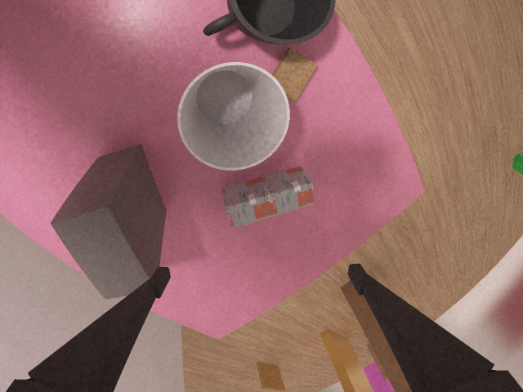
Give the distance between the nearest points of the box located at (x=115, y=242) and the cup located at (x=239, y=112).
About 2.8 inches
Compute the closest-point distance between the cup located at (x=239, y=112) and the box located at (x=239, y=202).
About 3.2 inches
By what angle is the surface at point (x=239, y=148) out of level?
About 84°
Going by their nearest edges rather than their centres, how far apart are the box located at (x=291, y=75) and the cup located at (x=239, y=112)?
About 0.6 inches
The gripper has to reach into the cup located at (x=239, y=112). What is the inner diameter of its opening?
About 3.5 inches
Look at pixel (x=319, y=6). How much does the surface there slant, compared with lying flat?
About 87°
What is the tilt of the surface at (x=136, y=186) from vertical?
About 0°
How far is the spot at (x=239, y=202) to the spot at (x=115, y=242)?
About 6.4 inches
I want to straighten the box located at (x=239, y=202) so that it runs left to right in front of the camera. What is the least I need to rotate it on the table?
About 11°
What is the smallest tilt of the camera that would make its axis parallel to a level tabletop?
About 56°
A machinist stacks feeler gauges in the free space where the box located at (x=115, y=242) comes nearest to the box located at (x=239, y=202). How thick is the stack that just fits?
About 3.4 inches
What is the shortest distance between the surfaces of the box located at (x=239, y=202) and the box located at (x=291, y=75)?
About 3.8 inches
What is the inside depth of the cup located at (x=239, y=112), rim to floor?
About 4.1 inches
